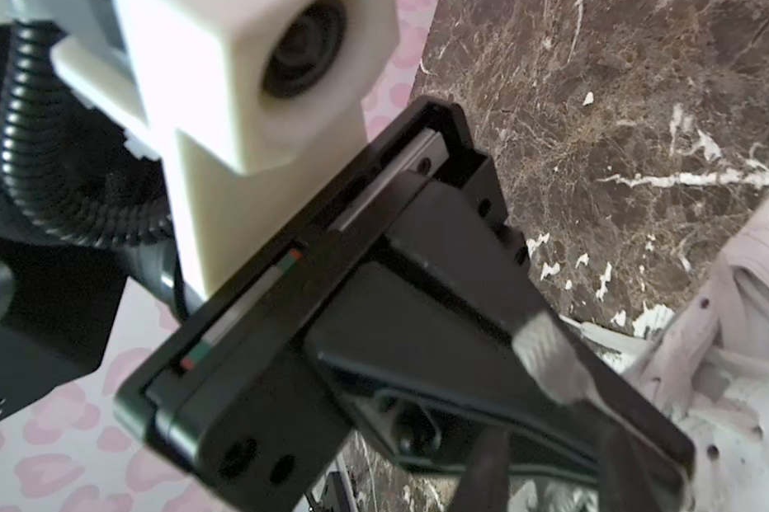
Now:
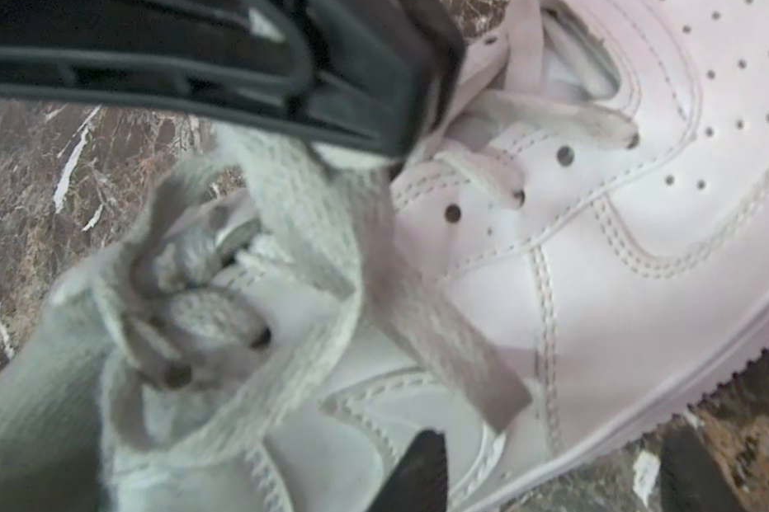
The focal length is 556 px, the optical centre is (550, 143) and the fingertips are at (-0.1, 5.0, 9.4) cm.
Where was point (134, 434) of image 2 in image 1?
out of view
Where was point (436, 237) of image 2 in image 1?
[706, 472]
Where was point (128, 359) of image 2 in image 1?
out of view
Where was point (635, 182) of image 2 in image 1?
out of view
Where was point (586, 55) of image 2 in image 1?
out of view
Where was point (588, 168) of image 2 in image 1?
out of view
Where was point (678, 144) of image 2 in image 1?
out of view
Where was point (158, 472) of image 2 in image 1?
out of view
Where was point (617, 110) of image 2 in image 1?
out of view
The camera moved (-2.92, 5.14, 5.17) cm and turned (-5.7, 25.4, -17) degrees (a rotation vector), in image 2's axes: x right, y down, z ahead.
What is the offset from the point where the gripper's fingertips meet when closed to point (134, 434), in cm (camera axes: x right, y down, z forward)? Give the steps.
Same point in image 1: out of view, so can't triangulate
Estimated depth ≈ 8.7 cm
Right of the camera ≈ -6.5 cm
Down from the camera ≈ 4.3 cm
From the fingertips = (right, down, depth) - fingertips = (-6.5, 4.3, 8.7) - (-0.1, 5.0, 9.4) = (-6.4, -0.7, -0.7) cm
Between the fingers? no
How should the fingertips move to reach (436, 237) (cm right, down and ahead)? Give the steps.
Same point in image 1: (706, 472)
Lens distortion: small, but non-square pixels can throw off triangulation
Estimated depth ≈ 11.1 cm
Right of the camera = (x - centre x) * depth / focal length = (436 - 550) * 11.1 / 556 = -2.3 cm
Down from the camera = (y - centre y) * depth / focal length = (237 - 143) * 11.1 / 556 = 1.9 cm
From the fingertips = (right, down, depth) - fingertips = (-2.3, 1.9, 11.1) - (-0.1, 5.0, 9.4) = (-2.2, -3.1, 1.7) cm
Between the fingers? no
